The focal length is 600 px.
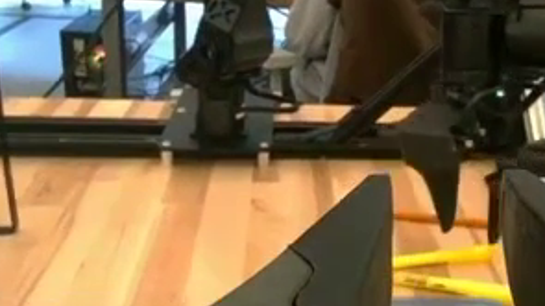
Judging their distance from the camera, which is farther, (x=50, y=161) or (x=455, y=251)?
(x=50, y=161)

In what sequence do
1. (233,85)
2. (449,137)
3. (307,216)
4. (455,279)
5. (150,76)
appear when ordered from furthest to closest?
1. (150,76)
2. (233,85)
3. (307,216)
4. (455,279)
5. (449,137)

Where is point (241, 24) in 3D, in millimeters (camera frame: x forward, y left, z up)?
(650, 32, 138)

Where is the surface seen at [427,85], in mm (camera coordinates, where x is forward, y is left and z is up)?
(722, -193, 83)

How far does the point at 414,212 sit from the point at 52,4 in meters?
3.724

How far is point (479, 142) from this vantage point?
0.475 meters

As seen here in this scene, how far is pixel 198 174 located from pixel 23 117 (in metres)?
0.244

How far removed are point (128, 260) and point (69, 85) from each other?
84.67 inches

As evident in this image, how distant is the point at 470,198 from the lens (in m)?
0.638

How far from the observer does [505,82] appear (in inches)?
18.52

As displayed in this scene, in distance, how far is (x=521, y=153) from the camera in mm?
465

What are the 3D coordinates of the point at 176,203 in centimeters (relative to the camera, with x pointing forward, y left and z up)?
(62.7, 9.0, -4.8)

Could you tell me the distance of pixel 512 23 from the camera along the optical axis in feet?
1.469

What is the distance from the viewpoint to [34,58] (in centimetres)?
337.7

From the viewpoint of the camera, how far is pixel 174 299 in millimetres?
494

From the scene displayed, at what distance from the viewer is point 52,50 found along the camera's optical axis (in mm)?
3482

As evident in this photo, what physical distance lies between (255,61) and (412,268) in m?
0.294

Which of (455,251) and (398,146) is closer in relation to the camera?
(455,251)

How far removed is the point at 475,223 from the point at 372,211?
540 mm

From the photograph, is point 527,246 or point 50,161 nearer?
point 527,246

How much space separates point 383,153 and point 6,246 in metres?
0.397

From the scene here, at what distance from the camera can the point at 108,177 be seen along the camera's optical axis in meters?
0.675

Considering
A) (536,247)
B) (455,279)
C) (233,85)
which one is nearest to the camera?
(536,247)
